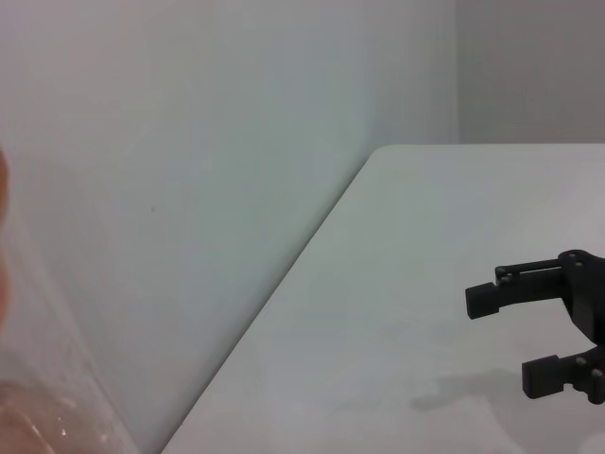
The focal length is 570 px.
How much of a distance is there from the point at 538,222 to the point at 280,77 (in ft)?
0.947

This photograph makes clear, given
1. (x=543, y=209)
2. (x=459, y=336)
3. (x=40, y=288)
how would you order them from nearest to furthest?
(x=40, y=288) → (x=459, y=336) → (x=543, y=209)

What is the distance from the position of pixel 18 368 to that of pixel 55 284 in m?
0.050

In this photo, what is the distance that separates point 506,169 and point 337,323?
30.6cm

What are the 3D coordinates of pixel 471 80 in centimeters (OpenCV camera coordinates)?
(31.7, -27.0, 105.2)

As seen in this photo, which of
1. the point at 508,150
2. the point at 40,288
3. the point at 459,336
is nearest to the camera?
the point at 40,288

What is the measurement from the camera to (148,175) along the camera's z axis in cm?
40.0

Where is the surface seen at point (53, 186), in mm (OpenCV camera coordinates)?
(-139, -24, 333)

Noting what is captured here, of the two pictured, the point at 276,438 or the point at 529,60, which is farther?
the point at 529,60

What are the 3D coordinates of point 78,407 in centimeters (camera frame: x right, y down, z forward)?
(-13.8, 11.3, 36.9)

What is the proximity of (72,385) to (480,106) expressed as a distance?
915 mm

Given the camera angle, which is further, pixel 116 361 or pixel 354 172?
pixel 354 172

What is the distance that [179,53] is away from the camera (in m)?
0.414

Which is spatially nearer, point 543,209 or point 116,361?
point 116,361

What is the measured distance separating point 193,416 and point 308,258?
0.207 metres

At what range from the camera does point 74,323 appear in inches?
14.11

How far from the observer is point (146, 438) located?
43.0 cm

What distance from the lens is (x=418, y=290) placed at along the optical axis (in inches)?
20.36

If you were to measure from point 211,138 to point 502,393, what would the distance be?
0.945 feet

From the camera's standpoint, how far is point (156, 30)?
391 mm

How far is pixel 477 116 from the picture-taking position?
3.563 ft

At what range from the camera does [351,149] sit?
70.4 cm

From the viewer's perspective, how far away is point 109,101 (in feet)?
1.185
